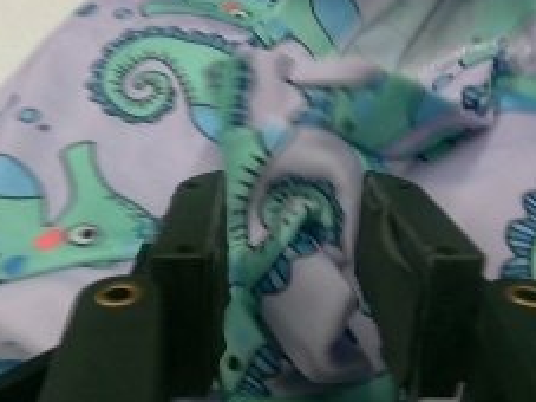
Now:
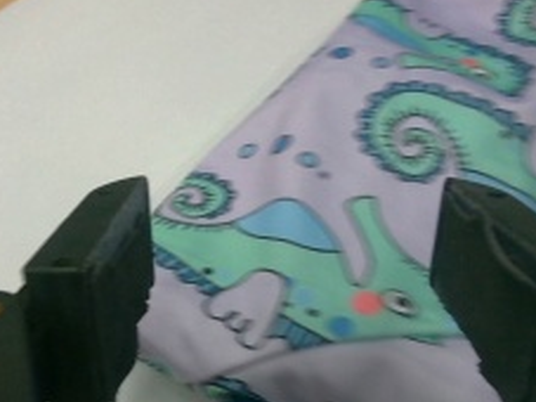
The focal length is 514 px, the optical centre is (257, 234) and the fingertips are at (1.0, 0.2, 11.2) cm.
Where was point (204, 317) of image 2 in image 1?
out of view
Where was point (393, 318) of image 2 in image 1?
[70, 249]
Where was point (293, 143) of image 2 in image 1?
[19, 101]
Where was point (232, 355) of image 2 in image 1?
out of view
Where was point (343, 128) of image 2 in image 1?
[75, 80]
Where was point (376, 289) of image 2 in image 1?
[65, 226]
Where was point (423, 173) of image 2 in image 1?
[152, 114]
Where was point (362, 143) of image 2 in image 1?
[91, 91]
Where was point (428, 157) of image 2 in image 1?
[158, 97]
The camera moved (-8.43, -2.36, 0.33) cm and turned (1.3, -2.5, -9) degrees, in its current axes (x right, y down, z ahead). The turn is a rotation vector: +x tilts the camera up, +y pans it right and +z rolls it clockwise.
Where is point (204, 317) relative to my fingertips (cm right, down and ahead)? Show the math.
Match in image 1: out of view, so can't triangulate
Estimated depth ~ 14.9 cm
Right of the camera = (x - centre x) * depth / focal length = (204 - 257) * 14.9 / 514 = -1.5 cm
Down from the camera = (y - centre y) * depth / focal length = (317 - 234) * 14.9 / 514 = 2.4 cm
Offset = (right, down, depth) - fingertips = (-1.5, 2.4, 14.9) - (1.0, 0.2, 11.2) = (-2.5, 2.2, 3.7) cm
Between the fingers? no
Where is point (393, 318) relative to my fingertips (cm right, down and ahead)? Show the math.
Match in image 1: (70, 249)
Lens distortion: small
Without the rotation = (70, 249) rotated by (-1.3, 2.5, 9) degrees = (94, 233)
Shift in x = 94 - 393 = -299 px
Pixels from centre = 94 - 257 = -163 px
Depth = (focal length * move right - pixels from centre * move ahead) / shift = (514 * (-8.43) - (-163) * 0.33) / (-299) = (-4333.02 - (-53.79)) / (-299) = -4279.23 / (-299) = 14.3 cm
Right of the camera = (x - centre x) * depth / focal length = (393 - 257) * 14.3 / 514 = 3.8 cm
Down from the camera = (y - centre y) * depth / focal length = (318 - 234) * 14.3 / 514 = 2.3 cm
Offset = (right, down, depth) - fingertips = (3.8, 2.3, 14.3) - (1.0, 0.2, 11.2) = (2.8, 2.1, 3.1) cm
Between the fingers? no
